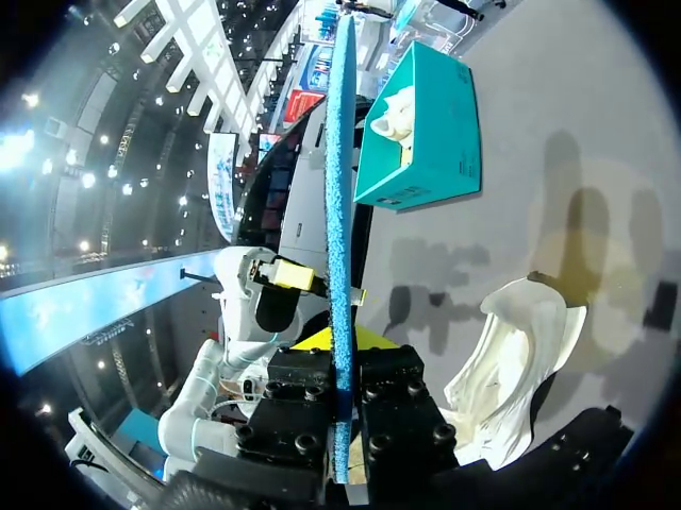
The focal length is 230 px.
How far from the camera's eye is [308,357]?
0.081 metres

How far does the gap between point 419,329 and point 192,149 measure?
23.022 ft

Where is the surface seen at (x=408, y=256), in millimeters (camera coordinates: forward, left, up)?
(571, -162, -31)

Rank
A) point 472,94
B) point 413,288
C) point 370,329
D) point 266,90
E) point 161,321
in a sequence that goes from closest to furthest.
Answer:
1. point 472,94
2. point 413,288
3. point 370,329
4. point 161,321
5. point 266,90

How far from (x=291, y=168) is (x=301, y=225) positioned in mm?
696

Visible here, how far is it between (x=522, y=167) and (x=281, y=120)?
7119 millimetres

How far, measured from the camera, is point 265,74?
5.745 metres

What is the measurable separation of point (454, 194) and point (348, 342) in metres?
0.390

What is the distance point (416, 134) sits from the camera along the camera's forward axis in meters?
0.291

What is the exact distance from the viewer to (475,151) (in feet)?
1.042

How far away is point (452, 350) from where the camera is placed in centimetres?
32.9

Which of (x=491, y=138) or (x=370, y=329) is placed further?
(x=370, y=329)

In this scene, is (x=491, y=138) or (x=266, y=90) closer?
(x=491, y=138)

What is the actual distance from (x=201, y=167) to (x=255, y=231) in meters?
4.808

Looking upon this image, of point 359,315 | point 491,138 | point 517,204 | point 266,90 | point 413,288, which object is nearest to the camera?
point 517,204

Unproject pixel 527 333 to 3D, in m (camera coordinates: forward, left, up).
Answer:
(0.123, -0.141, -0.069)

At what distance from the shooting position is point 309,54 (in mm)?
5322

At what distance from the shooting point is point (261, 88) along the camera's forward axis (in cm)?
582.1

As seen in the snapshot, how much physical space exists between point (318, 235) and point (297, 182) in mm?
667

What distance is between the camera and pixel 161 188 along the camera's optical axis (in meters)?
4.293

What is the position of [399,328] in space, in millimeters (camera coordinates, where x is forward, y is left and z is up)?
(541, -139, -217)

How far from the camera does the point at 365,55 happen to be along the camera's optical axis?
4259 millimetres

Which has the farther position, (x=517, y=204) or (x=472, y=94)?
(x=472, y=94)
